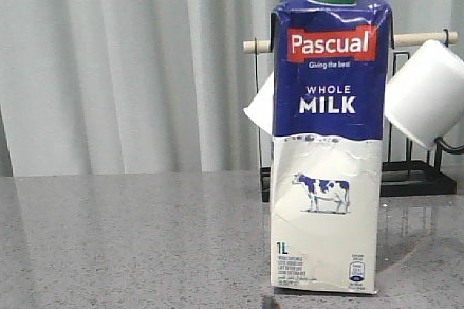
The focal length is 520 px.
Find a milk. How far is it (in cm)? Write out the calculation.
Position in the image: (328, 148)
Edges: (272, 143), (380, 147)
Span in the image = sqrt((380 - 272)^2 + (147 - 143)^2) = 108 px
Physical span: about 6.9 cm
Distance from the camera = focal length * physical span / span in the image = 520 * 6.9 / 108 = 33.2 cm
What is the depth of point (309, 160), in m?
0.340
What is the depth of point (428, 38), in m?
0.589
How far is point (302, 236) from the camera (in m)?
0.356
